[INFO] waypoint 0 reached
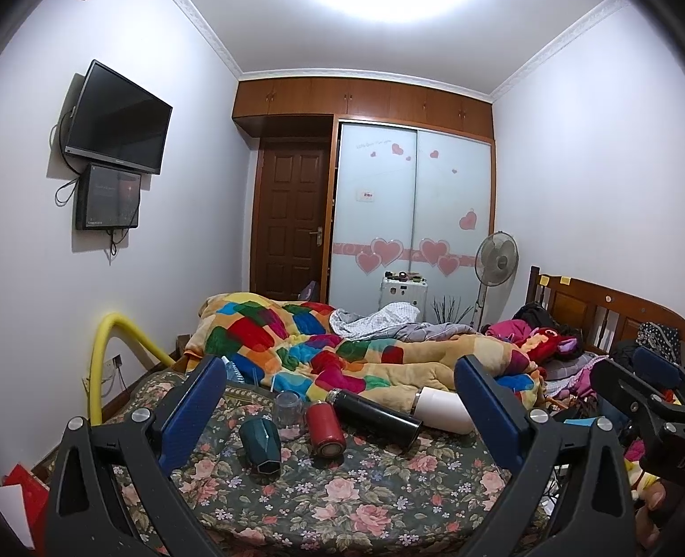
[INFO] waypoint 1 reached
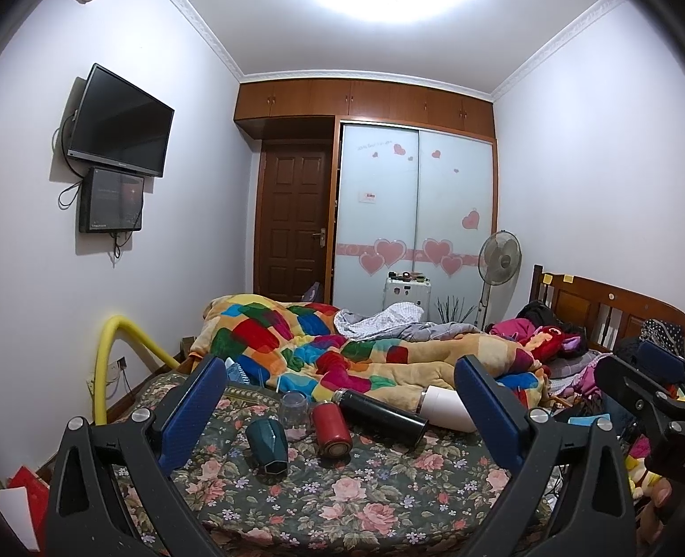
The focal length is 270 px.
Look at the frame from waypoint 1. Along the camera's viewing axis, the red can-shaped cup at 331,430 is 0.43 m out.
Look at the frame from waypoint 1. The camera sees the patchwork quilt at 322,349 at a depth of 1.04 m.
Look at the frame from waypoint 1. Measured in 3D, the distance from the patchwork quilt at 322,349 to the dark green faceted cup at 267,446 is 0.67 m.
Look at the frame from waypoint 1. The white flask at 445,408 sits 0.47 m from the camera.
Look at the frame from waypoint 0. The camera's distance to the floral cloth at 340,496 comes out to 0.33 m.
